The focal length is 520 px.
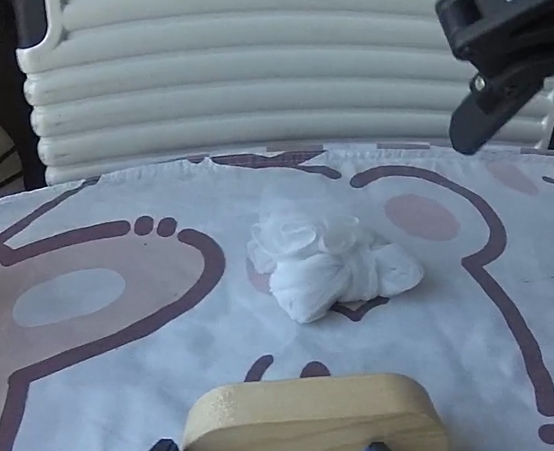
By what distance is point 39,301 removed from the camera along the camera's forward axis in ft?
0.865

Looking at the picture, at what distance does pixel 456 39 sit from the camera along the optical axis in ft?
0.416

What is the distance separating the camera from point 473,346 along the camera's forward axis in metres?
0.230

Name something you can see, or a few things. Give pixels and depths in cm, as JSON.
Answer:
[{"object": "oval wooden block", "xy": [316, 447], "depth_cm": 13.2}, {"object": "bear-print cloth", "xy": [67, 382], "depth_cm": 21.6}, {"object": "crumpled white cloth wad", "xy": [329, 268], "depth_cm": 23.6}]

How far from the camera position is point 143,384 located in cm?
21.5

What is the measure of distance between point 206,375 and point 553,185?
0.303 metres

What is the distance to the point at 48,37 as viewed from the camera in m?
0.305

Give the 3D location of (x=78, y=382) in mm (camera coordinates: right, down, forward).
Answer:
(-91, 69, 216)

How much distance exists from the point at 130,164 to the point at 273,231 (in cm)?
17.4

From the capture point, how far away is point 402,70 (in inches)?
14.24

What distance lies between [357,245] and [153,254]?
0.118m

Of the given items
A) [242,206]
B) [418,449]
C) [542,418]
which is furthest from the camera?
[242,206]

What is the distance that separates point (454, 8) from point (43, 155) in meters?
0.318

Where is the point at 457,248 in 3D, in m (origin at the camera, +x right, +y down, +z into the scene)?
(0.108, 0.011, 0.297)

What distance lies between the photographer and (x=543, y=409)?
0.198 metres

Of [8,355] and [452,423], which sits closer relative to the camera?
[452,423]

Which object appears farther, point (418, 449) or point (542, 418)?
point (542, 418)

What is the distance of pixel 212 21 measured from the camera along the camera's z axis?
32.3 centimetres
